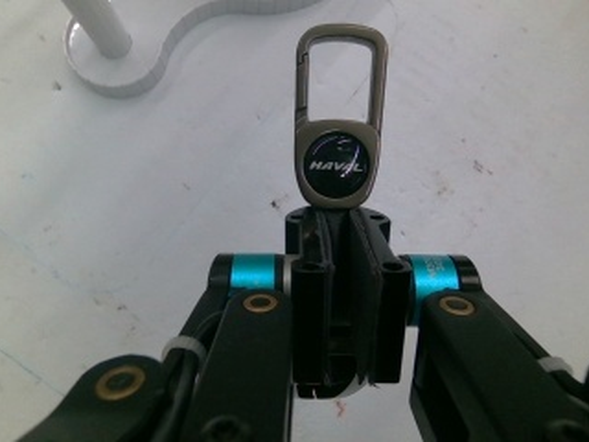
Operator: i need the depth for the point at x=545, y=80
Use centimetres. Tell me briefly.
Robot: In camera coordinates, the point at x=545, y=80 has a depth of 29.3 centimetres.
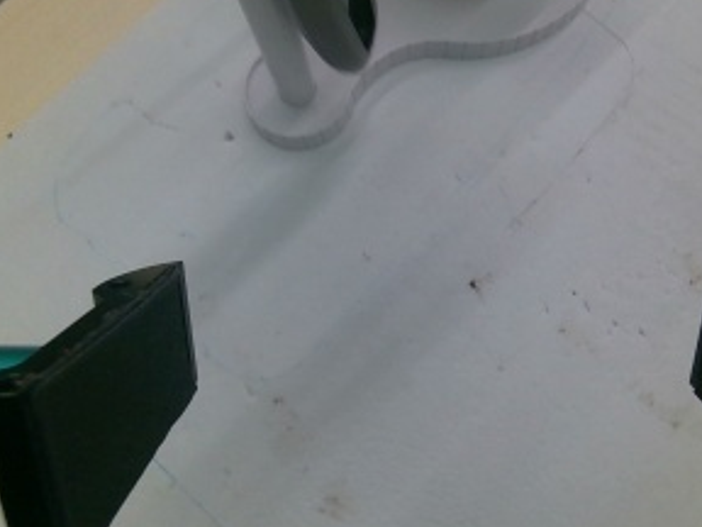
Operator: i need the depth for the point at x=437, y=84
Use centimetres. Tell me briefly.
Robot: In camera coordinates, the point at x=437, y=84 has a depth of 29.3 centimetres.
